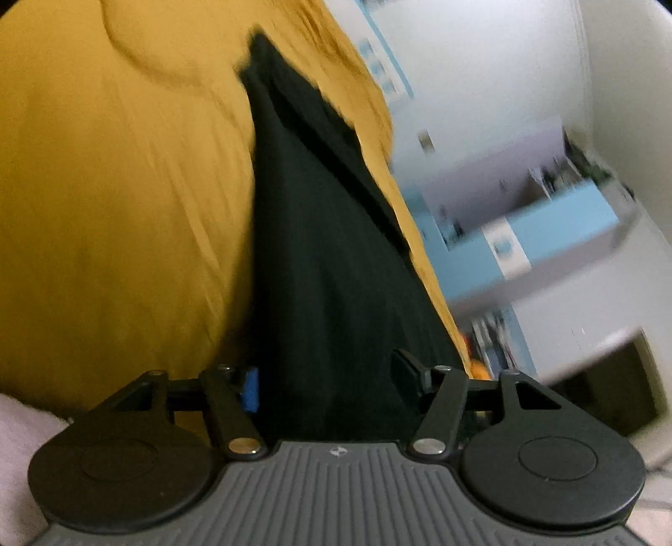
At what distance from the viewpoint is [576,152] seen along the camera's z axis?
192.9 cm

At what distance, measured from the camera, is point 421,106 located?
2093 millimetres

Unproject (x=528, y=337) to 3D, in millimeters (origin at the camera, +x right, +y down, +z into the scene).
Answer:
(1417, 472, 1974)

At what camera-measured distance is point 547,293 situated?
201.7 centimetres

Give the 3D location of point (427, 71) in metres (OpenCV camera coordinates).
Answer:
(0.663, -1.489, 1.883)

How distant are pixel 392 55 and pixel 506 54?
0.94 m

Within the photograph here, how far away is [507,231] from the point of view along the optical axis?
188.7 centimetres

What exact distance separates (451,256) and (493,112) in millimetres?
1310

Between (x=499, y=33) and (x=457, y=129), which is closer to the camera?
(x=499, y=33)

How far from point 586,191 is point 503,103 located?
0.98m

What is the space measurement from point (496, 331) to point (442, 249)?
2.335 feet

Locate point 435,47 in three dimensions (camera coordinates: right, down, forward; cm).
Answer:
(70.2, -163.1, 173.2)

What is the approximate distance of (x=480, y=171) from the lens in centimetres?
205.5

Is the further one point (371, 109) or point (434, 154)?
point (434, 154)

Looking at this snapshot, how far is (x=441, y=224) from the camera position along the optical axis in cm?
242.4

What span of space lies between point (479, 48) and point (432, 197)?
1.28 metres

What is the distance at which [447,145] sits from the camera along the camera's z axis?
234.1 cm

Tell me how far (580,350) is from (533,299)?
0.57 m

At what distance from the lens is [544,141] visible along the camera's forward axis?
1.82 metres

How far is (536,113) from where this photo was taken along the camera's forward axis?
6.754ft
